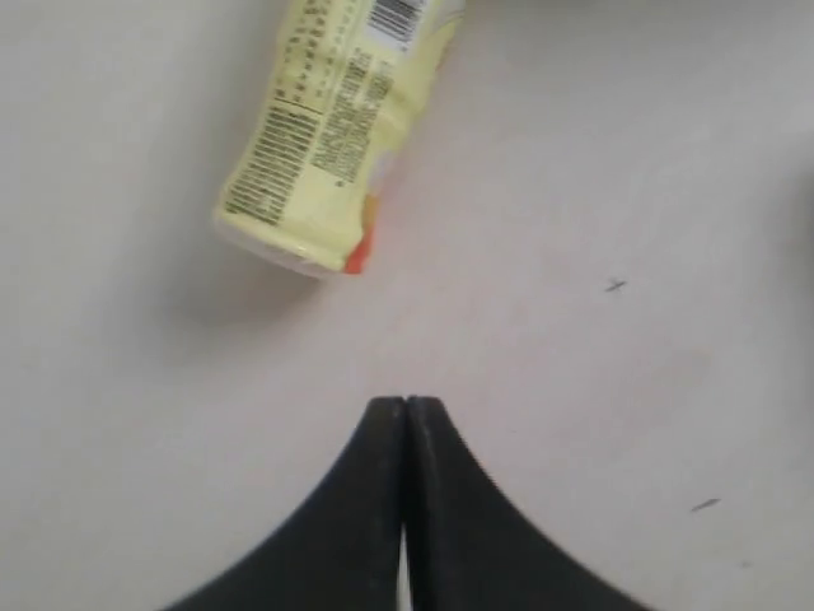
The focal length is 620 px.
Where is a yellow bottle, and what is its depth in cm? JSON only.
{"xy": [337, 127], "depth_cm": 23.0}
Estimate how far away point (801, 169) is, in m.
0.282
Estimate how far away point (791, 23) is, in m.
0.282
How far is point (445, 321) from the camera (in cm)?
29.2
